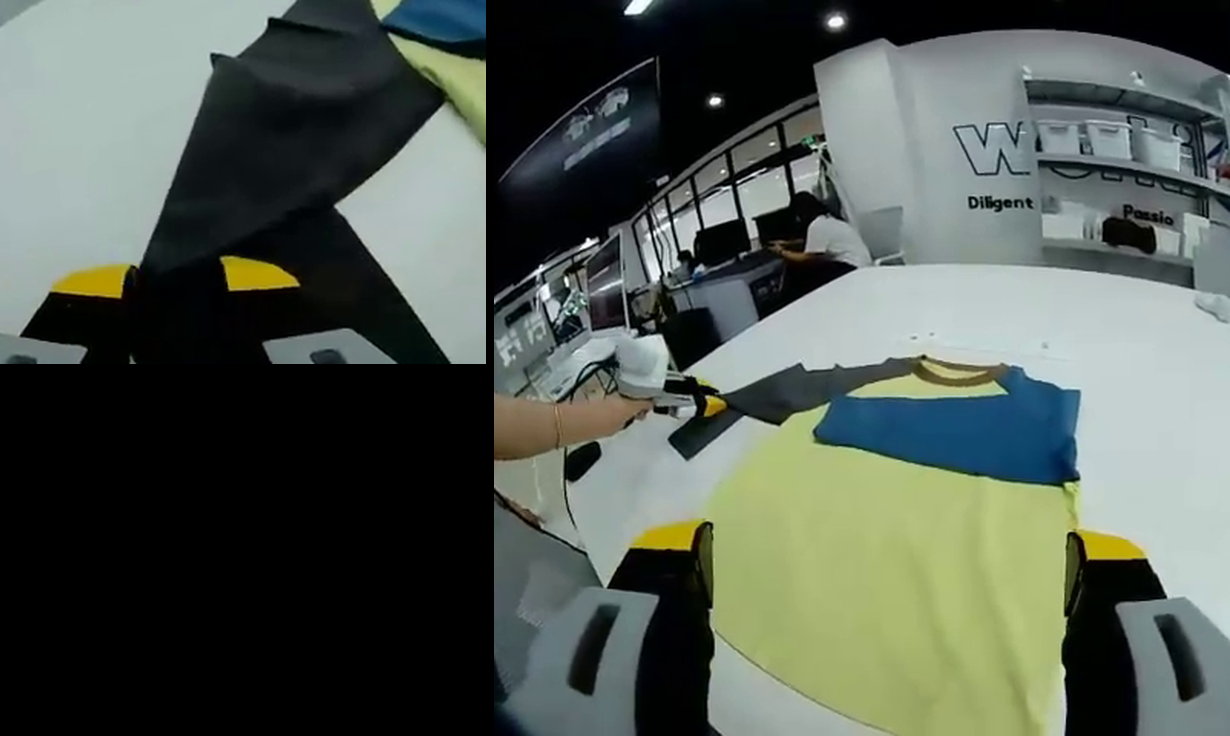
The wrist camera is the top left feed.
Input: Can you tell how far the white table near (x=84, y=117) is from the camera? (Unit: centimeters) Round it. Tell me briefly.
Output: The white table near (x=84, y=117) is at a depth of 23 cm.
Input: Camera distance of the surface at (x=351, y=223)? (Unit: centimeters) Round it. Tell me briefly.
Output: The surface at (x=351, y=223) lies at roughly 13 cm from the camera.
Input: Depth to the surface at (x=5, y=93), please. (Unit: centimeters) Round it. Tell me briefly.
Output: The surface at (x=5, y=93) appears at a camera distance of 31 cm.
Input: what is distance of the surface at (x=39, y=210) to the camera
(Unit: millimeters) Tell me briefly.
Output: The range from the camera to the surface at (x=39, y=210) is 175 mm.
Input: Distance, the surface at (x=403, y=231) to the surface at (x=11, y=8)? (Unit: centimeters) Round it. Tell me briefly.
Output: The 3D distance between the surface at (x=403, y=231) and the surface at (x=11, y=8) comes to 252 cm.
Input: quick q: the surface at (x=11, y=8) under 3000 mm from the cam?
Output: yes
